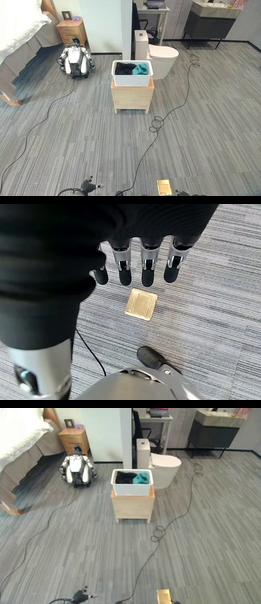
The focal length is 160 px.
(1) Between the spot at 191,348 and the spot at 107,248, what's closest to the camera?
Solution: the spot at 191,348
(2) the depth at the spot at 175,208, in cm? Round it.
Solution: 7 centimetres
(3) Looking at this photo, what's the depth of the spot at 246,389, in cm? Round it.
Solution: 49 centimetres
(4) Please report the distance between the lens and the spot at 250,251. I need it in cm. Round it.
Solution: 57 centimetres
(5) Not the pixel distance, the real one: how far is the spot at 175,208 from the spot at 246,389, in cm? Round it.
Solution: 64 centimetres
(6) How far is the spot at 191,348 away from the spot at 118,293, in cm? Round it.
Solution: 33 centimetres
